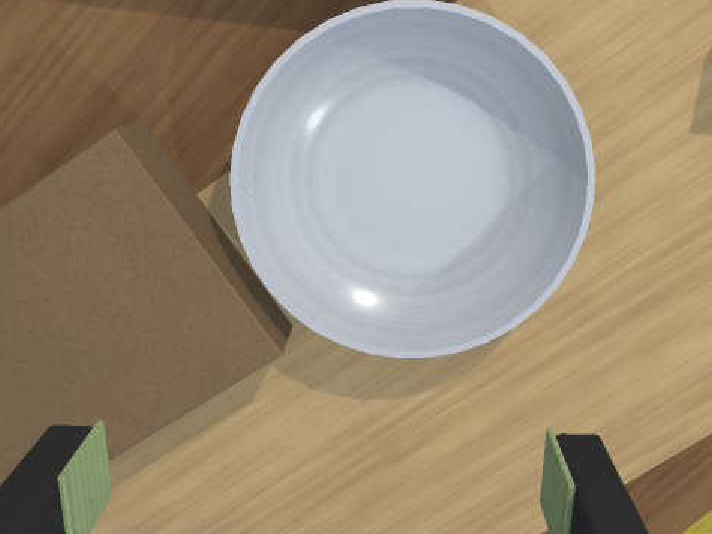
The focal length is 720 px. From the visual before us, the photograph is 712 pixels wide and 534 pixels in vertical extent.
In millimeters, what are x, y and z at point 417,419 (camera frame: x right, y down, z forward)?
(31, 75, 358)

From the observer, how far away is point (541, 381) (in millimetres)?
348

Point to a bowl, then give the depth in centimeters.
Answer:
(412, 179), 31.7 centimeters

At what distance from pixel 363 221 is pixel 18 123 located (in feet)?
0.527

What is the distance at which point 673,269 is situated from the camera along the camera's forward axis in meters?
0.328

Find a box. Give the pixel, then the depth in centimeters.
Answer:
(23, 345), 31.8 centimeters

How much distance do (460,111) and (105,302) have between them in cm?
17.2

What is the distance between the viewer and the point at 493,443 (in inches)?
14.15

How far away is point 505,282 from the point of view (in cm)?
31.7

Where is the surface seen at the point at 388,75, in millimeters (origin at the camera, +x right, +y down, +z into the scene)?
(14, -82, 302)

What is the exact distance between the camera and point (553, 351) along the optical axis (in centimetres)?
34.3

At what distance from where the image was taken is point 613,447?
35.7 cm

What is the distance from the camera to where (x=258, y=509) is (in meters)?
0.378

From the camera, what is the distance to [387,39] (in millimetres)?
289
